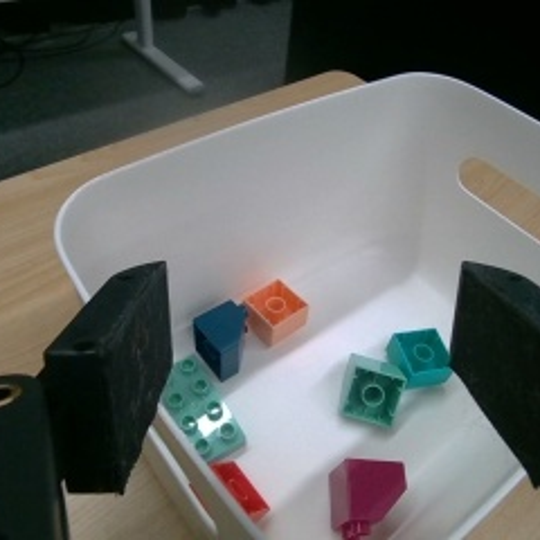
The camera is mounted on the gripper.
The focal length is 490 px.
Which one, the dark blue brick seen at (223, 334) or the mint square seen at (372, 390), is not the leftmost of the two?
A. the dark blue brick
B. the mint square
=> B
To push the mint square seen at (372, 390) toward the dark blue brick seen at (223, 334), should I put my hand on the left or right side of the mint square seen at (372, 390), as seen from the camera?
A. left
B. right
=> B
